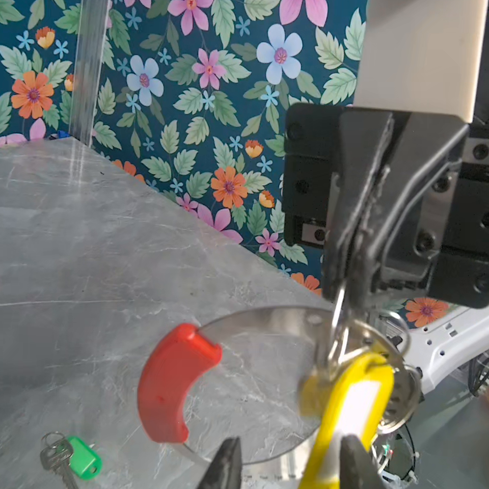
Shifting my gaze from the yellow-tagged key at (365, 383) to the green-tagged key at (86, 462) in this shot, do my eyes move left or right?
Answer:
Left
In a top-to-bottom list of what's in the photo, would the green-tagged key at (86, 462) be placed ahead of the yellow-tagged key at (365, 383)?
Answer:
No
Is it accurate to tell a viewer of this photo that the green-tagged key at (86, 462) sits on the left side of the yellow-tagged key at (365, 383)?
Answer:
Yes
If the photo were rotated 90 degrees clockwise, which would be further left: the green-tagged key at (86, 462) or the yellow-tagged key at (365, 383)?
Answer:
The green-tagged key
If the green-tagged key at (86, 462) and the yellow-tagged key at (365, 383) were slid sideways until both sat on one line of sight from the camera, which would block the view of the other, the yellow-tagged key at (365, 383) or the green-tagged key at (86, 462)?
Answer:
The yellow-tagged key
